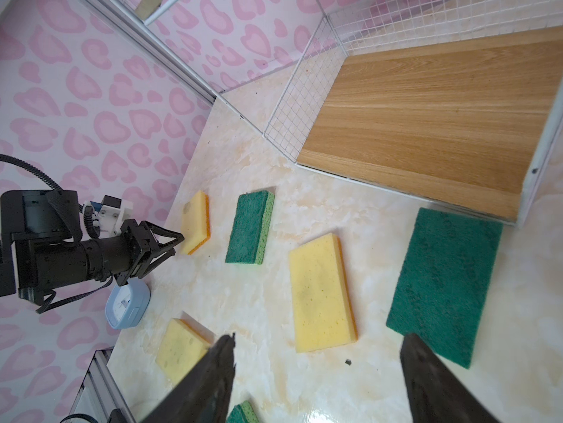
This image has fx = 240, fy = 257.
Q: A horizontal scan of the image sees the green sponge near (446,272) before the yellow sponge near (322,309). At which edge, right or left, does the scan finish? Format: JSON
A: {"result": "left"}
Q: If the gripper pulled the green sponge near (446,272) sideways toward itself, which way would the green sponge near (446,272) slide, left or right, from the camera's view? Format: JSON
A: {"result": "left"}
